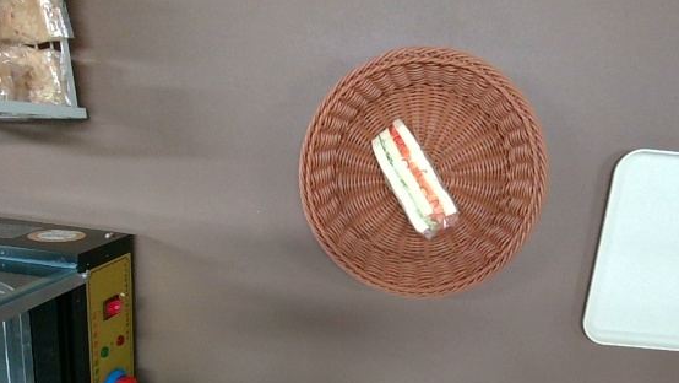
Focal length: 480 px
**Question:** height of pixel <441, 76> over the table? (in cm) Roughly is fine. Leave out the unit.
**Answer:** 3

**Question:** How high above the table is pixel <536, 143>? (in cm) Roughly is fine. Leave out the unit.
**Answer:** 6

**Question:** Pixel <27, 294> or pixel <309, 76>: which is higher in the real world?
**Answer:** pixel <27, 294>

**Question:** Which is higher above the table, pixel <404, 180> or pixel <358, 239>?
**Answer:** pixel <404, 180>

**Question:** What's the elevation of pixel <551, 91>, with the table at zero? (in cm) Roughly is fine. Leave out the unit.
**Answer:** 0

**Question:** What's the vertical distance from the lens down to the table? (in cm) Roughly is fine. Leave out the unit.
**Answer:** 63

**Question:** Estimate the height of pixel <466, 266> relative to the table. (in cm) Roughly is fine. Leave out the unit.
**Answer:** 3

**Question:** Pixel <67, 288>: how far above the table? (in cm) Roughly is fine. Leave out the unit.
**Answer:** 14

